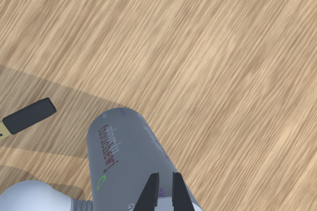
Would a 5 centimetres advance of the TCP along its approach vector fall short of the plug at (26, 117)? yep
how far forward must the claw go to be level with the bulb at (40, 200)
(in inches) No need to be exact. Roughly 2 inches.
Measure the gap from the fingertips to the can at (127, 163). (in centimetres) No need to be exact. Something like 3 centimetres.
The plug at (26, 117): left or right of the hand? Left, I think.
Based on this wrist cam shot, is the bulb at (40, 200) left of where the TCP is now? yep
